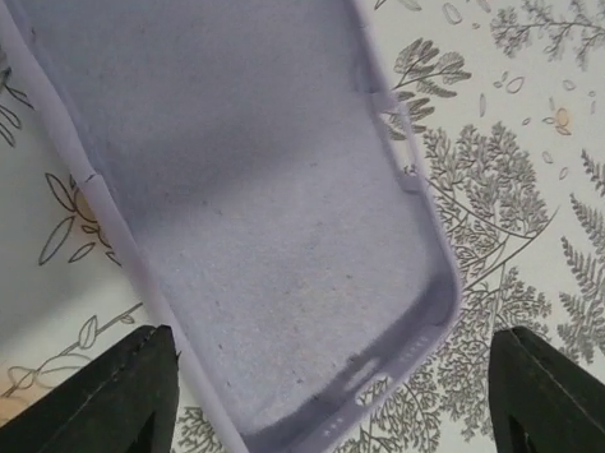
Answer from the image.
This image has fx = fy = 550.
Q: how much to nudge the hand left or right for the lilac case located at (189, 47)
Use centimetres. Just the number. Count right as positive.
A: -3.3
Q: Vertically, in the tool's frame, how far is it from the tool tip's line to the lilac case? Use centimetres. Just the number. Positive means up.
A: +4.1
Q: What's the forward offset of the lilac case from the fingertips along the tool axis? Use centimetres. Just the number.
A: 5.1
